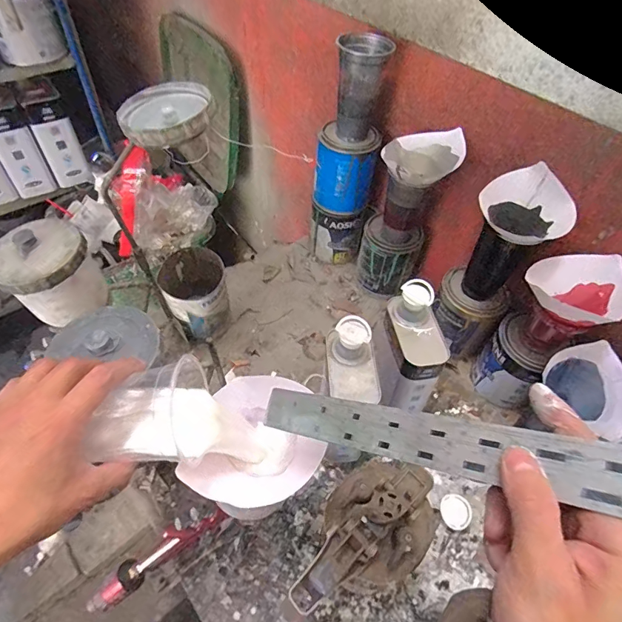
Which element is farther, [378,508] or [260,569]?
[260,569]

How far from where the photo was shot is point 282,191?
1.146 metres

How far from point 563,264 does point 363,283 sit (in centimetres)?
34.7

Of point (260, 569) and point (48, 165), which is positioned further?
point (48, 165)

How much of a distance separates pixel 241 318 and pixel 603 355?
0.569m

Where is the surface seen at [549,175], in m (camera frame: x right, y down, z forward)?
(0.317, -0.180, 0.550)

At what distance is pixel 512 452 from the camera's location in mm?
213

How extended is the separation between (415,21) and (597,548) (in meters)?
0.656

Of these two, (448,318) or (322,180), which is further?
(322,180)

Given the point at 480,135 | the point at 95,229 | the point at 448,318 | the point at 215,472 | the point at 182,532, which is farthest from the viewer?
the point at 95,229

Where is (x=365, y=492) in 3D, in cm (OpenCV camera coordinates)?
(5.8, 19.4, 44.1)

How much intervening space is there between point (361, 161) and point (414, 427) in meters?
0.560

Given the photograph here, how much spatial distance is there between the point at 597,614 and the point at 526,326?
468 millimetres

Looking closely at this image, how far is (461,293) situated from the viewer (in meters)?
0.667

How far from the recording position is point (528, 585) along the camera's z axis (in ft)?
0.592

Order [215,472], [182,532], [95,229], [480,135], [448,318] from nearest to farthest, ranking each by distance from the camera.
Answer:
[215,472]
[182,532]
[480,135]
[448,318]
[95,229]

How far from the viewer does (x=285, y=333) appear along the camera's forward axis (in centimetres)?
76.3

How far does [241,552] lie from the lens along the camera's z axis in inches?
21.37

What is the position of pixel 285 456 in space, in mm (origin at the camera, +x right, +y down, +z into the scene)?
(-25, 141, 401)

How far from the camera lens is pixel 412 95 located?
64.5 cm

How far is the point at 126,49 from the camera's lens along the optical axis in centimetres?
132.0

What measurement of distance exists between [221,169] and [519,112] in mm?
883

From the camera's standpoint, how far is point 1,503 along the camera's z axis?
0.244m
